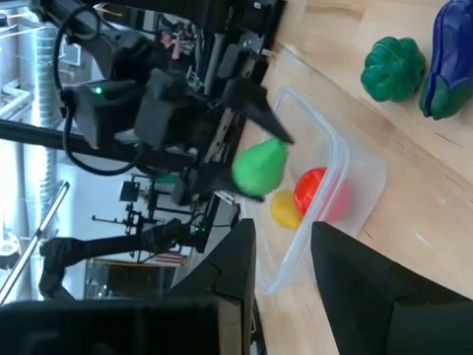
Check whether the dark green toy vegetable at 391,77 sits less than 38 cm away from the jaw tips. yes
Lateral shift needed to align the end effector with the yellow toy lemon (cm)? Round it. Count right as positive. 3
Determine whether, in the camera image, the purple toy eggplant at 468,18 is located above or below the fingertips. above
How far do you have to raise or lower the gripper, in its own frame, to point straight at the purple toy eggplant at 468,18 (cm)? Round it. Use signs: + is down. -8
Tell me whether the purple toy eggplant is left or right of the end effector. right
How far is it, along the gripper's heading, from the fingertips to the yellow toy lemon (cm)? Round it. 24
